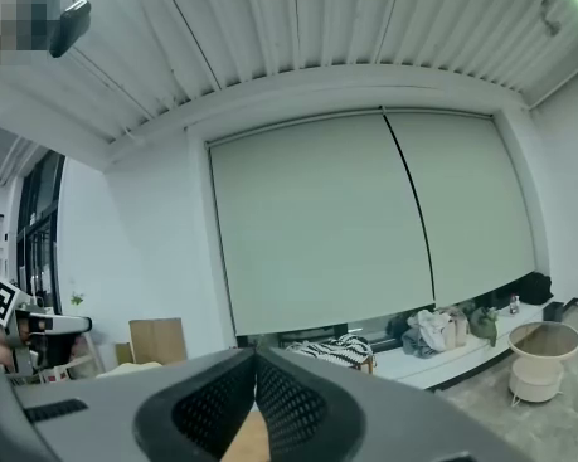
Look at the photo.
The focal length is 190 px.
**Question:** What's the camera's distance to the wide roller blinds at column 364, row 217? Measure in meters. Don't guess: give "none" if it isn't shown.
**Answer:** Approx. 1.60 metres

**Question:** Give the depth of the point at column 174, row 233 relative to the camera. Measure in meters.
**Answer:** Approx. 1.43 metres

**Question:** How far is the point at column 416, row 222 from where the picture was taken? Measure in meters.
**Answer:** Approx. 1.58 metres

